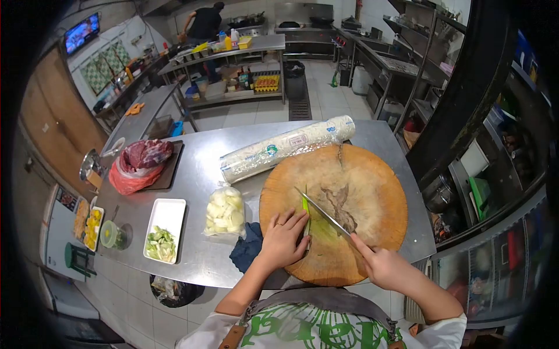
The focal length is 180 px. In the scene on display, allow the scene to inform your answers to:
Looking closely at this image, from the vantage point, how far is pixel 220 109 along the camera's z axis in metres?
1.892

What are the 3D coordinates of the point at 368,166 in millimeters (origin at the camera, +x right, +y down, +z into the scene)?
(232, -27, 467)

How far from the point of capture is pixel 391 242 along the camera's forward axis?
0.347 meters

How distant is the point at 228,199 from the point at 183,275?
0.269 meters

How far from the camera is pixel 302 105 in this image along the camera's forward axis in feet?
6.384

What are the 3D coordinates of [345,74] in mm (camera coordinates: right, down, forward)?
(815, -1399, 2092)

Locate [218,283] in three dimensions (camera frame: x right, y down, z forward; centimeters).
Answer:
(-18.1, 28.7, 38.9)

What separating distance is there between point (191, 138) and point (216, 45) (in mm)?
1341

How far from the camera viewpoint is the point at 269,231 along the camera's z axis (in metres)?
0.371

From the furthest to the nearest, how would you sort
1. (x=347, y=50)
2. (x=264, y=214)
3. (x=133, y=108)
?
(x=347, y=50), (x=133, y=108), (x=264, y=214)

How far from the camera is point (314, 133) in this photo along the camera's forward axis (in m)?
0.539

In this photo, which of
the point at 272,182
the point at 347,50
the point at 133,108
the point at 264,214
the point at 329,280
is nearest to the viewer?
the point at 329,280

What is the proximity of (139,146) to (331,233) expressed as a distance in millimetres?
724

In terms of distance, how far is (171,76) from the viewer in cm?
196.4

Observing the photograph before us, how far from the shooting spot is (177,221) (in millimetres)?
467

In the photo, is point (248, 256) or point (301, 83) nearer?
point (248, 256)

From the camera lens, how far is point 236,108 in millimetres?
1905

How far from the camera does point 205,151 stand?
649 mm

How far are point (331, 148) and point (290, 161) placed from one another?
129mm

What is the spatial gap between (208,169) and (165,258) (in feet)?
1.129

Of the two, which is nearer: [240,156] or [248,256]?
[248,256]

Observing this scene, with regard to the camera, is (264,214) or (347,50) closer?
(264,214)

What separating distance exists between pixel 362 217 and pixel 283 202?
0.198 m
